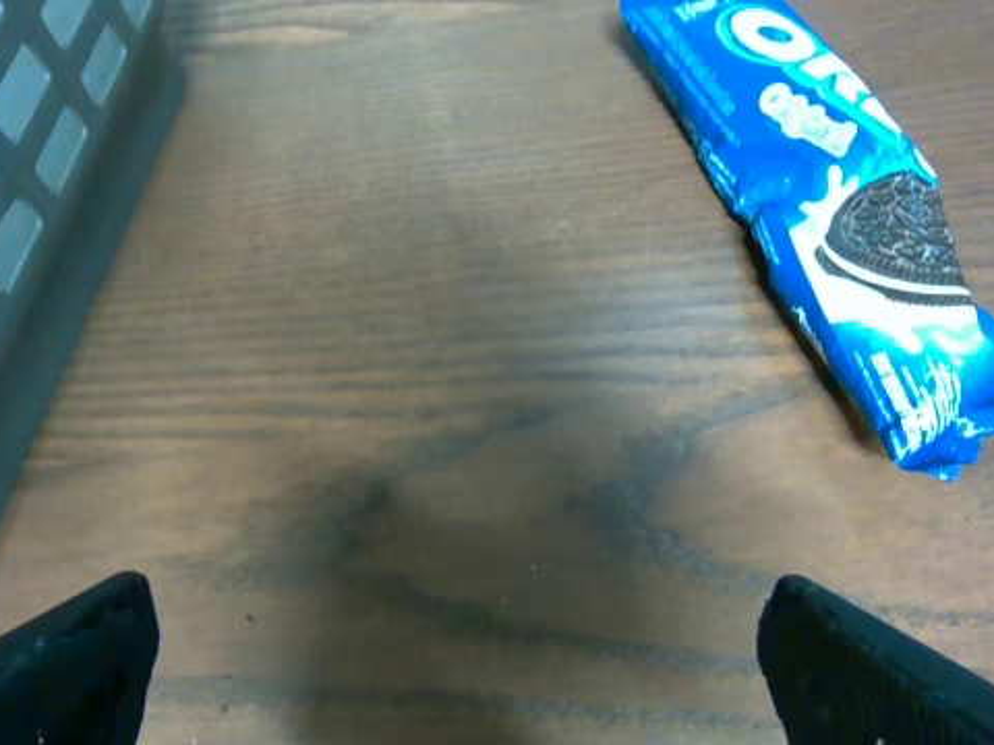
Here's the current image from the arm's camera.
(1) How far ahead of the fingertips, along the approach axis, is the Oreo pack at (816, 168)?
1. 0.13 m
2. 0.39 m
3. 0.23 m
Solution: 1
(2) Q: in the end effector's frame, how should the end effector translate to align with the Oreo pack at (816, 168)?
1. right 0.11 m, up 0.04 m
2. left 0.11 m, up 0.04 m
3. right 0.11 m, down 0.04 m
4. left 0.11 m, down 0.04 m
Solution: 1
